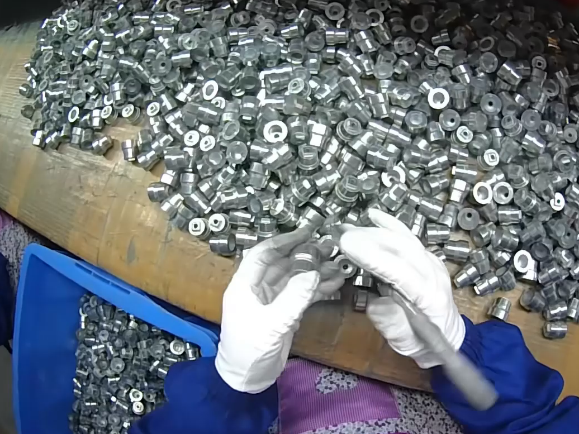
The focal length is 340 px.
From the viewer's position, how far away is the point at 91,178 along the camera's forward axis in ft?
1.385

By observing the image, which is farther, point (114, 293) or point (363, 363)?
point (114, 293)

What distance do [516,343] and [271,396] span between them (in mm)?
240

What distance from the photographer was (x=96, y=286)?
0.383 metres

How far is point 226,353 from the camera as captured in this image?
256 mm

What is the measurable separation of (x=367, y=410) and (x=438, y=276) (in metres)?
0.231

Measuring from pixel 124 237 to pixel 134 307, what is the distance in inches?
3.48

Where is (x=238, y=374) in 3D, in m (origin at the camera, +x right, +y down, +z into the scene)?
(-0.042, 0.122, 0.247)

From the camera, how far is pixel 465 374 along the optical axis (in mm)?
209

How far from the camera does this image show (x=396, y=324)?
21.1cm

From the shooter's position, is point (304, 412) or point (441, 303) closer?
point (441, 303)

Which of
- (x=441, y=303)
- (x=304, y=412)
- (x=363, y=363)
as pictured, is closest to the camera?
(x=441, y=303)

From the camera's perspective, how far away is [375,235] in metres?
0.246

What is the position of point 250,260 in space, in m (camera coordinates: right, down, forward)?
(-0.030, 0.033, 0.261)

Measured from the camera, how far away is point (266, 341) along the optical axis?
239mm

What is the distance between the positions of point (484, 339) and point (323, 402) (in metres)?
0.216

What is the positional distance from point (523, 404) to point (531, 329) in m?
0.115

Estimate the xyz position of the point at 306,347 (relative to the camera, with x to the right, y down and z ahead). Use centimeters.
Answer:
(1.6, 13.8, 34.6)

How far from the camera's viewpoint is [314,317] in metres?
0.346

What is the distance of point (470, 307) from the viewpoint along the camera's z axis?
1.054 ft

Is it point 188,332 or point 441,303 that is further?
point 188,332

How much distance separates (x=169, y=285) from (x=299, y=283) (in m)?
0.205

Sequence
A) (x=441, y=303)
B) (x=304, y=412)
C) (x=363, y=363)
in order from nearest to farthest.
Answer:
(x=441, y=303) < (x=363, y=363) < (x=304, y=412)
